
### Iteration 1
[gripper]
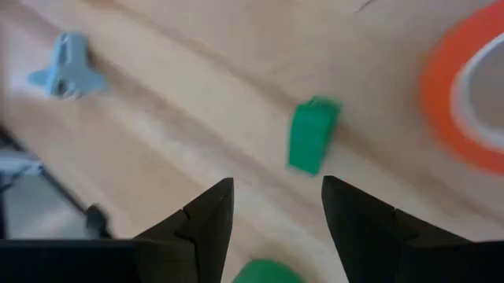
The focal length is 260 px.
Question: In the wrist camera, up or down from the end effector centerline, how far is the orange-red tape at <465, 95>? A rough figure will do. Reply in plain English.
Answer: In the wrist view, the vertical jog that puts the tool tip in line with the orange-red tape at <465, 95> is 4 cm up.

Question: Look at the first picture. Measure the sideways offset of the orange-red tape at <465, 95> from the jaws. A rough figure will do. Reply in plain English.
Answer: The TCP must translate sideways to align with the orange-red tape at <465, 95>, by 7 cm to the right.


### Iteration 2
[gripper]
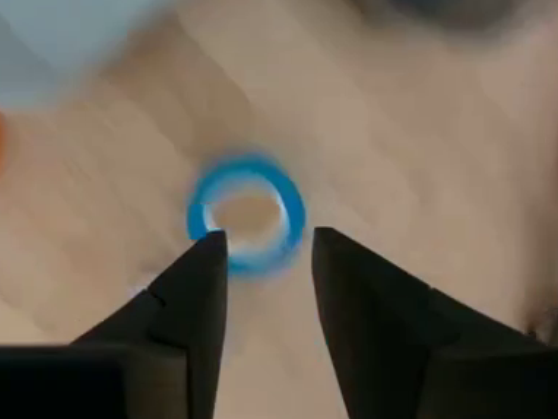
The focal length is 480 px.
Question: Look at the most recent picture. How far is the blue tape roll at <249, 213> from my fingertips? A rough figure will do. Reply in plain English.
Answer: The distance separating the blue tape roll at <249, 213> from the fingertips is 15 cm.

